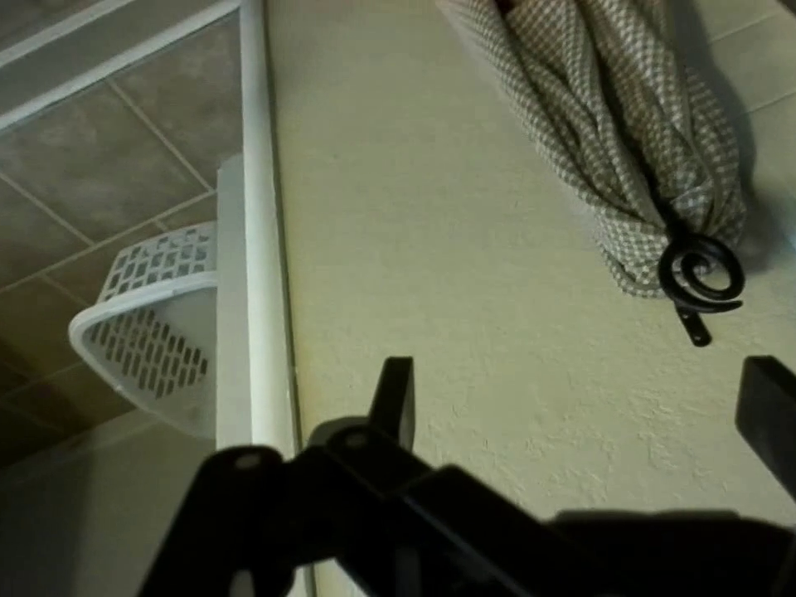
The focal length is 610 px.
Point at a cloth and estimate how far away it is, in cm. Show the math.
Position in the image: (594, 124)
Endpoints: (540, 154), (681, 63)
Apparent span = sqrt((681 - 540)**2 + (154 - 63)**2) = 168 px
Actual span ~ 13.4 cm
Distance = focal length * actual span / apparent span = 610 * 13.4 / 168 = 48.7 cm
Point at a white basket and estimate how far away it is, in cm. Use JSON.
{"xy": [156, 285], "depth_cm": 120.4}
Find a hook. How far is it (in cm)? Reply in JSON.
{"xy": [705, 278], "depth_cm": 45.7}
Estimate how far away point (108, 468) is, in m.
1.900
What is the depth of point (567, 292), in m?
0.536
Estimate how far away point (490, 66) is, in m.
0.542
